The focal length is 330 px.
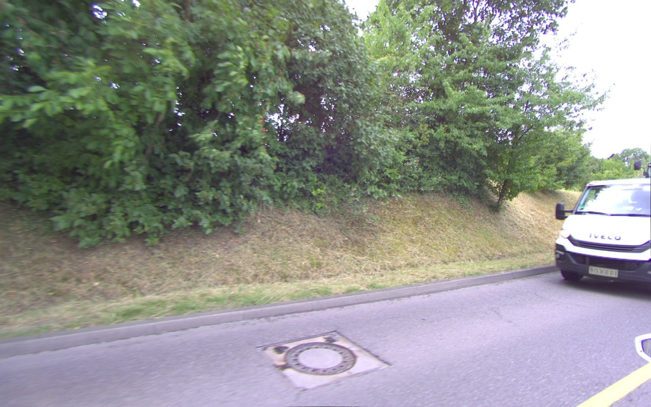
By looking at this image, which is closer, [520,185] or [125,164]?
[125,164]

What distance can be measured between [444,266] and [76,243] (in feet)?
21.8

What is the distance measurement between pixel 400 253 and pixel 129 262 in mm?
5583

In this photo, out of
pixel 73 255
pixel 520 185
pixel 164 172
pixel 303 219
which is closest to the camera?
pixel 73 255

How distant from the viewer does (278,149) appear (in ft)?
24.6

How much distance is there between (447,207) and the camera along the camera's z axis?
1071cm

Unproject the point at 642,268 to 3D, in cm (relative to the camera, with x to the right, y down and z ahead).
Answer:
(583, 111, 618)

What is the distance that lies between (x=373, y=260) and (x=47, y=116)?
5978mm

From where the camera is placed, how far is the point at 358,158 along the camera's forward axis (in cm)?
795

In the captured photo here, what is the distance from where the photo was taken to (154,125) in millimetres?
5855

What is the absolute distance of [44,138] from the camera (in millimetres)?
5235

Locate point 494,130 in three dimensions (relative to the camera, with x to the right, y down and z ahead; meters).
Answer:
(5.89, -2.58, 11.79)

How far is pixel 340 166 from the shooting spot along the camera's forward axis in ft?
32.1

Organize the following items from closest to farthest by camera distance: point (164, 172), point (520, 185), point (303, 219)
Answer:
point (164, 172) → point (303, 219) → point (520, 185)

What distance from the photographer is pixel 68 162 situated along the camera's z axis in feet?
15.7

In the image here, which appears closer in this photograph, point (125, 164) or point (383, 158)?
point (125, 164)

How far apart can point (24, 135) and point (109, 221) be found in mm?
2320

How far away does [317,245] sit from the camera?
7.28 meters

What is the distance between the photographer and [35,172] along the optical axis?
5.22 meters

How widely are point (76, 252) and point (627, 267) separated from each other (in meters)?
9.44

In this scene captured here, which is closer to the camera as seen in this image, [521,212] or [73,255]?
[73,255]

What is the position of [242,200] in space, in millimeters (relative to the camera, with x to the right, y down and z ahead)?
(-1799, -99, 7064)

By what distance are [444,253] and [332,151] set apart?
4.20 metres
